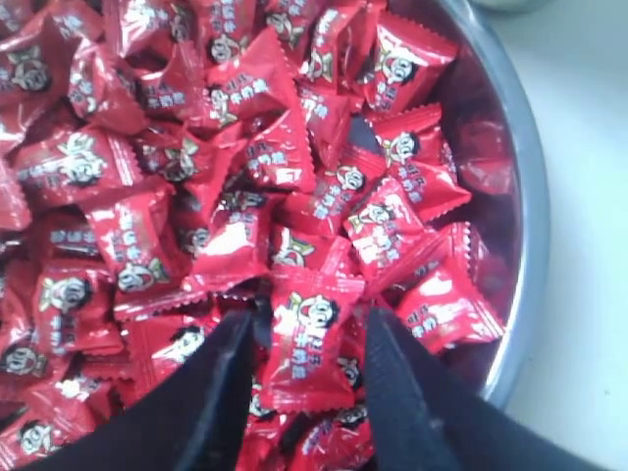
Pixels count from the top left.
Input: Estimate depth: pixel column 562, row 35. Answer in m.
Output: 0.193 m
Input: Camera-to-pixel column 124, row 332 range, in m?
Output: 0.154 m
Input: Looking at this photo, would you say pixel column 23, row 114 is nearer to the camera than pixel column 247, row 392? (yes/no)
Output: No
Input: Is pixel column 134, row 306 less than 0.2 m from the camera? (yes/no)
Output: Yes
Input: So how far away from us is pixel column 578, row 305 in this picture, in m?
Output: 0.177 m
